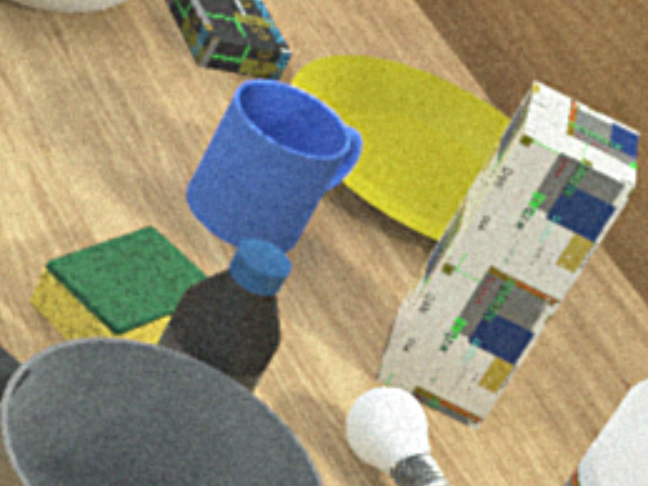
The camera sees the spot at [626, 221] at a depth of 160 centimetres.
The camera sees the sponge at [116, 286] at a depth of 119 centimetres.
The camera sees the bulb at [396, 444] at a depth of 120 centimetres.
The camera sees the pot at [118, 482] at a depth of 111 centimetres.
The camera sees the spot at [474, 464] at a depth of 127 centimetres.
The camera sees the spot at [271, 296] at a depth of 108 centimetres.
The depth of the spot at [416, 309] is 127 centimetres.
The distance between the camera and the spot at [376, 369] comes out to 131 centimetres.
